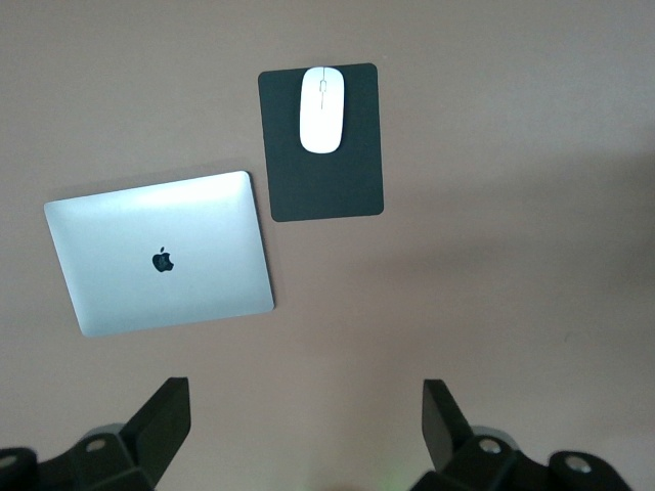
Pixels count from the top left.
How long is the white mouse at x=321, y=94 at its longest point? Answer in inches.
I'd say 4.3 in.
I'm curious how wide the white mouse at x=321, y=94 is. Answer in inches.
Close to 2.3 in.
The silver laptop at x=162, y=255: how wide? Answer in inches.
I'd put it at 8.3 in.
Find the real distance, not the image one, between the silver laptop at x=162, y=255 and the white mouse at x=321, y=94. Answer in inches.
approx 12.8 in
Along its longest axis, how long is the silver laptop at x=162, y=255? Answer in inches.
I make the silver laptop at x=162, y=255 about 11.9 in.
